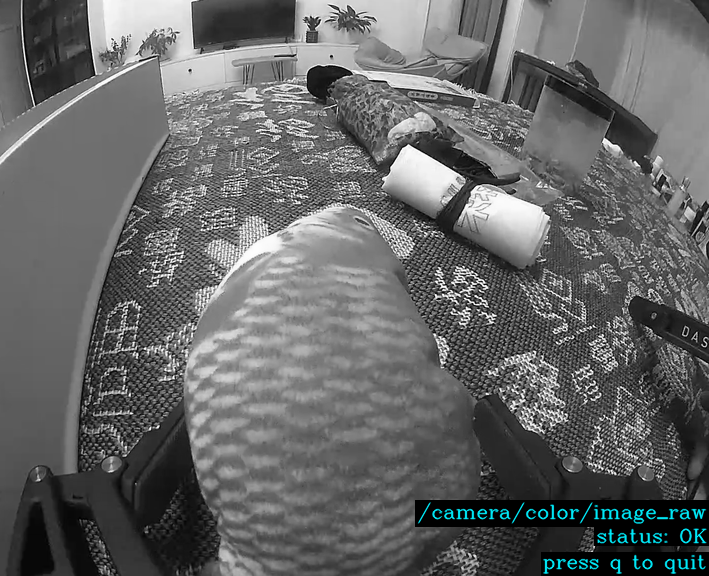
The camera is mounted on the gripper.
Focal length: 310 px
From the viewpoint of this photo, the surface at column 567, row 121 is 0.23 meters away.
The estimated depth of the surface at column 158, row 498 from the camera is 0.06 meters.
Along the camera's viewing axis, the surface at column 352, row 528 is 0.06 meters out.
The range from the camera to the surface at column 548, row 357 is 0.14 meters.
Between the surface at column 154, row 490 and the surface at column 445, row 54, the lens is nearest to the surface at column 154, row 490.
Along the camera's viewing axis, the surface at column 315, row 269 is 0.09 meters out.
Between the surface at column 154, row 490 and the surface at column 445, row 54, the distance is 2.49 meters.
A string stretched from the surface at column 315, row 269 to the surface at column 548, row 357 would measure 0.13 meters.
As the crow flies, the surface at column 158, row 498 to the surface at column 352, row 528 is 0.05 meters.
